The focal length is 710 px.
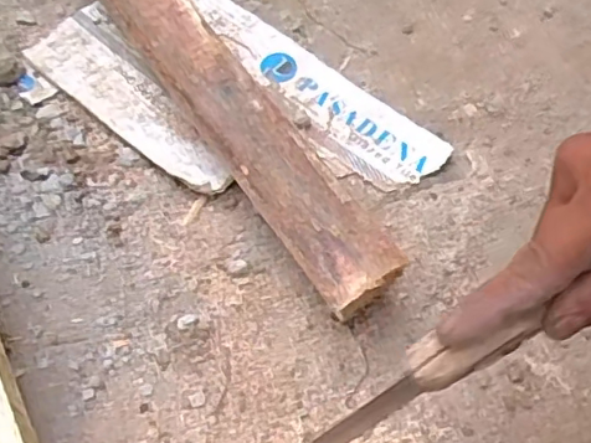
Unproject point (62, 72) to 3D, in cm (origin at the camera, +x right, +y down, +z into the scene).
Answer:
(-21.1, -13.5, 63.3)

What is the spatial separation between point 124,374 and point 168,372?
3.0 centimetres

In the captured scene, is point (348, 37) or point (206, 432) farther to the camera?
point (348, 37)

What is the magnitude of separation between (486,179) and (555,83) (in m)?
0.133

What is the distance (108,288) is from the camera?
527 millimetres

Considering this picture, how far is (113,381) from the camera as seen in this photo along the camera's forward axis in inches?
19.24

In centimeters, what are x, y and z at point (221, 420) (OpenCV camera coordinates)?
(-4.9, 13.1, 47.5)

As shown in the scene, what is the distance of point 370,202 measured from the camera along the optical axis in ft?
1.871

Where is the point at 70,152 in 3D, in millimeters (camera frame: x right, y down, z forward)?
(-190, -59, 591)

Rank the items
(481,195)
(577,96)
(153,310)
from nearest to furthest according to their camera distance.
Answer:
1. (153,310)
2. (481,195)
3. (577,96)

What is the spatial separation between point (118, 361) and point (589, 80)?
1.564ft

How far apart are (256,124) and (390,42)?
209mm

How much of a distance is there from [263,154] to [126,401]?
7.67 inches

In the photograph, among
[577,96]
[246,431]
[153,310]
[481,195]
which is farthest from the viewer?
[577,96]

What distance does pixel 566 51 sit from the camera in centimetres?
66.6

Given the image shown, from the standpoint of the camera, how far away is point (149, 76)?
633 mm

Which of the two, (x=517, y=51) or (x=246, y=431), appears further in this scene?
(x=517, y=51)

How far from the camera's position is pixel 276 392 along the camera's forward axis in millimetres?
483

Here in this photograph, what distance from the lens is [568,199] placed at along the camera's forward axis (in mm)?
285

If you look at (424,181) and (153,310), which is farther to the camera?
(424,181)

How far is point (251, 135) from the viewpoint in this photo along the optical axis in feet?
1.707

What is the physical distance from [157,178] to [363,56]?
227 mm

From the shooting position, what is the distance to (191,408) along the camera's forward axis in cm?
48.0
